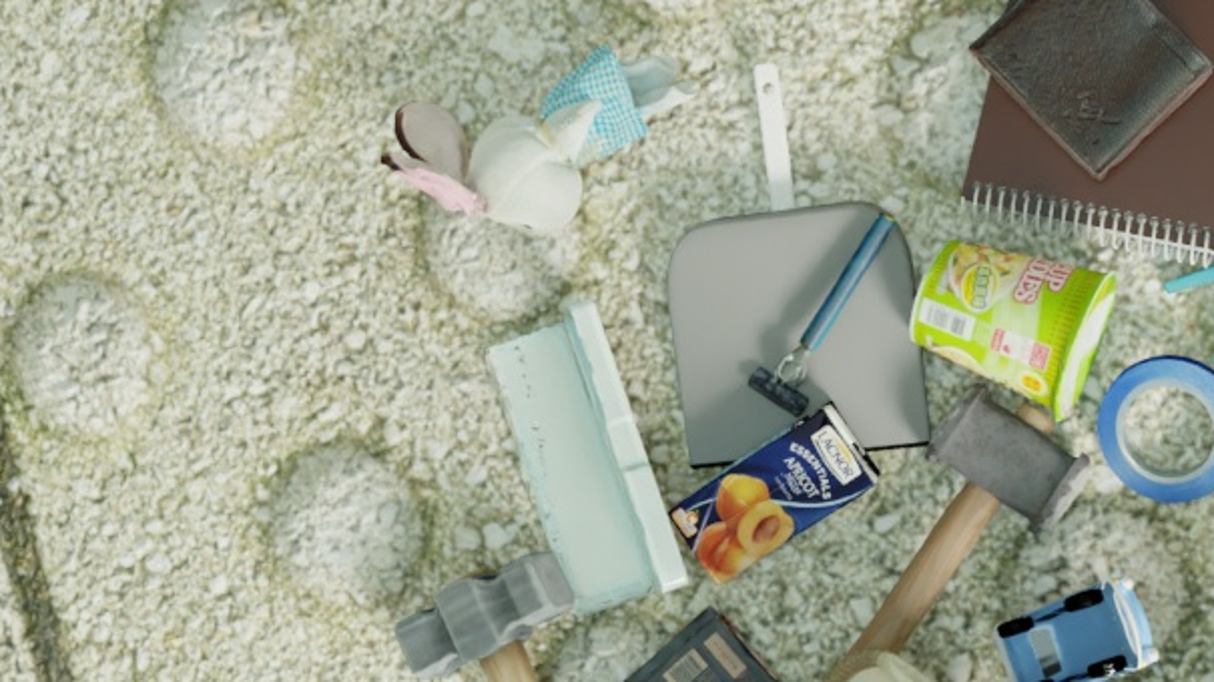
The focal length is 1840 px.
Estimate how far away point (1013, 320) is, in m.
1.11
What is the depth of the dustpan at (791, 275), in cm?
121.1
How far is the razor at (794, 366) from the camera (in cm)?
118.5
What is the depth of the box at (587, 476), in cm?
122.3
